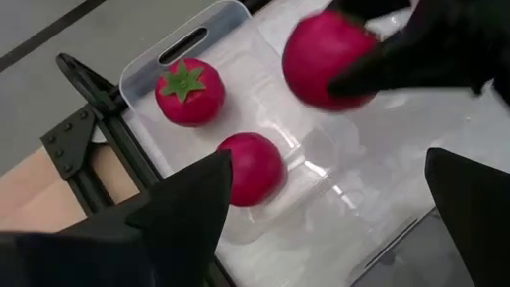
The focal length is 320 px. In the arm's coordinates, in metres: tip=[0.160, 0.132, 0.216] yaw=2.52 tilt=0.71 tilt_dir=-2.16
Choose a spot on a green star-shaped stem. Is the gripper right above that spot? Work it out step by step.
Green star-shaped stem: at (183, 83)
Going straight down, the gripper lands at: (318, 211)
Error right in the image ~ -0.124 m
Error up in the image ~ 0.111 m
Image right, in the arm's axes = (cos(yaw), sin(yaw)) = (cos(2.52), sin(2.52)) = (-0.813, 0.582)
Image up, in the arm's axes = (-sin(yaw), cos(yaw)) = (-0.582, -0.813)
Move = error right * image right + error up * image up = -0.124 * (-0.813, 0.582) + 0.111 * (-0.582, -0.813) = (0.036, -0.162) m
Target = tip + move = (0.160, 0.132) + (0.036, -0.162) = (0.196, -0.030) m
Length of the move = sqrt(0.036**2 + (-0.162)**2) = 0.166 m
Lined up (within 0.02 m)? 0.166 >= 0.02, so no
